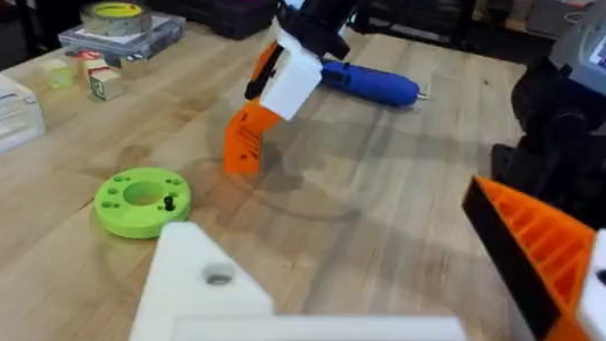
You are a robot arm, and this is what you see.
Prompt: Before I do anything, I need to know how wide the pad-less holder located at x=144, y=196 is. I need it in mm. No need to be exact. Say it as you would aloud.
Response: eighty-seven millimetres

Prompt: What's the range from the camera to the pad-less holder located at x=144, y=196? I need it in mm. No need to be exact. Say it as you would aloud.
Response: four hundred twenty millimetres

Prompt: In three-dimensional space, how far apart are the blue screwdriver located at x=387, y=89 and the pad-less holder located at x=144, y=196? I need it in mm. No need to be exact. Say it as you would aloud.
Response: three hundred ninety-one millimetres

